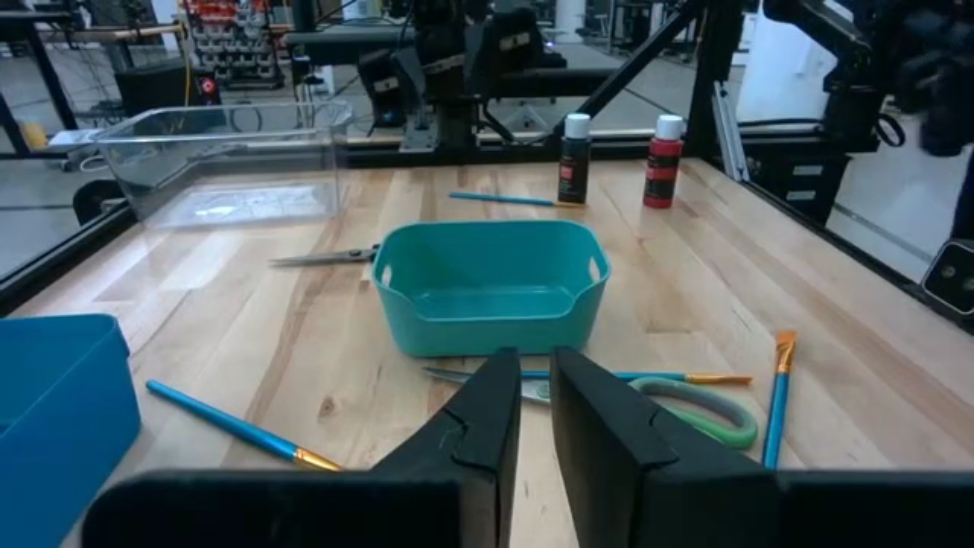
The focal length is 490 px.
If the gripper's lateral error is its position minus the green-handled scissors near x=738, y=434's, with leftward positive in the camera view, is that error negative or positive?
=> Positive.
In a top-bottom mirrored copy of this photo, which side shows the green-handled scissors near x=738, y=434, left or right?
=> Right.
